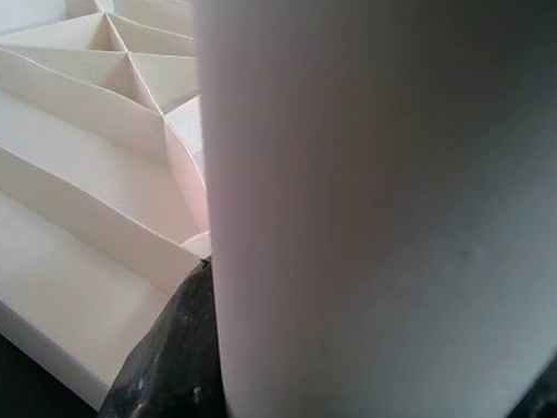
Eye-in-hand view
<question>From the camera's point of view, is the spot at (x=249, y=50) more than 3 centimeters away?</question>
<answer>Yep</answer>
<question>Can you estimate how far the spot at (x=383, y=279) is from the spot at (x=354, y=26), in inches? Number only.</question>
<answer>1.1</answer>
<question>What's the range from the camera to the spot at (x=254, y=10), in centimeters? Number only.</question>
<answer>4.6</answer>
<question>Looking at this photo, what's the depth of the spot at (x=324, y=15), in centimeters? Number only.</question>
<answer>4.3</answer>
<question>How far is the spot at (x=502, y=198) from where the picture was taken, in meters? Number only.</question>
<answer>0.046</answer>
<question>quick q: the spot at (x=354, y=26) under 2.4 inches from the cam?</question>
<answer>Yep</answer>
